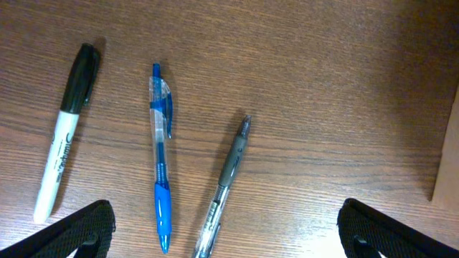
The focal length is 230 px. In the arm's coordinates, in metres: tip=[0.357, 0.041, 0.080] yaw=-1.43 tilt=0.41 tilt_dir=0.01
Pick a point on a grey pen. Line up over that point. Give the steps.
Grey pen: at (211, 228)
Going straight down, the gripper lands at: (222, 168)
Gap right in the image ≈ -0.009 m
Gap up in the image ≈ -0.046 m
Image right, in the arm's axes = (cos(yaw), sin(yaw)) = (cos(-1.43), sin(-1.43)) = (0.140, -0.990)
Image up, in the arm's axes = (-sin(yaw), cos(yaw)) = (0.990, 0.140)
Move = gap right × image right + gap up × image up = -0.009 × (0.140, -0.990) + (-0.046) × (0.990, 0.140) = (-0.047, 0.002) m
Target = tip + move = (0.357, 0.041) + (-0.047, 0.002) = (0.310, 0.043) m
Distance to move = √((-0.047)² + 0.002²) = 0.047 m
Already lined up (within 0.02 m)? 0.047 ≥ 0.02, so no
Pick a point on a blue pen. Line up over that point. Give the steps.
Blue pen: at (161, 111)
Going straight down, the gripper lands at: (222, 168)
Gap right in the image ≈ -0.045 m
Gap up in the image ≈ 0.043 m
Image right, in the arm's axes = (cos(yaw), sin(yaw)) = (cos(-1.43), sin(-1.43)) = (0.140, -0.990)
Image up, in the arm's axes = (-sin(yaw), cos(yaw)) = (0.990, 0.140)
Move = gap right × image right + gap up × image up = -0.045 × (0.140, -0.990) + 0.043 × (0.990, 0.140) = (0.036, 0.051) m
Target = tip + move = (0.357, 0.041) + (0.036, 0.051) = (0.393, 0.092) m
Distance to move = √(0.036² + 0.051²) = 0.062 m
Already lined up (within 0.02 m)? 0.062 ≥ 0.02, so no
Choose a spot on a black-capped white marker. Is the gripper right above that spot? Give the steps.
Black-capped white marker: at (83, 72)
Going straight down, the gripper lands at: (222, 168)
Gap right in the image ≈ -0.098 m
Gap up in the image ≈ 0.069 m
Image right, in the arm's axes = (cos(yaw), sin(yaw)) = (cos(-1.43), sin(-1.43)) = (0.140, -0.990)
Image up, in the arm's axes = (-sin(yaw), cos(yaw)) = (0.990, 0.140)
Move = gap right × image right + gap up × image up = -0.098 × (0.140, -0.990) + 0.069 × (0.990, 0.140) = (0.055, 0.107) m
Target = tip + move = (0.357, 0.041) + (0.055, 0.107) = (0.412, 0.148) m
Distance to move = √(0.055² + 0.107²) = 0.120 m
Lined up (within 0.02 m)? 0.120 ≥ 0.02, so no
